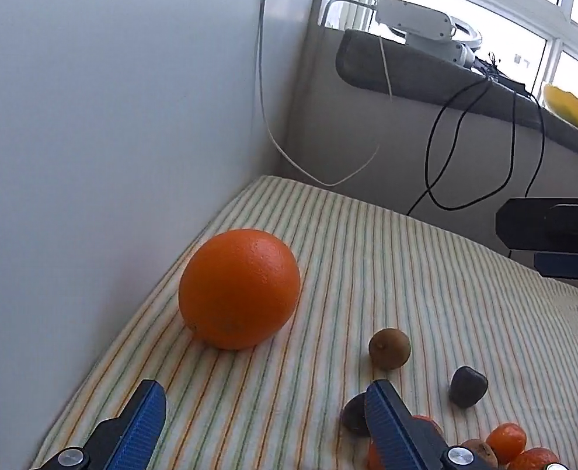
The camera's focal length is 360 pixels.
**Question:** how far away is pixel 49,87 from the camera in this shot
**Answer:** 3.7 in

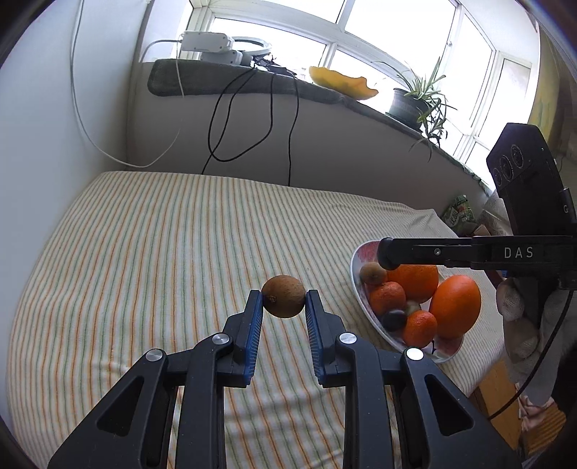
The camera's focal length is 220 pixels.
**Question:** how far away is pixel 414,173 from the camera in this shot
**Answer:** 23.9 in

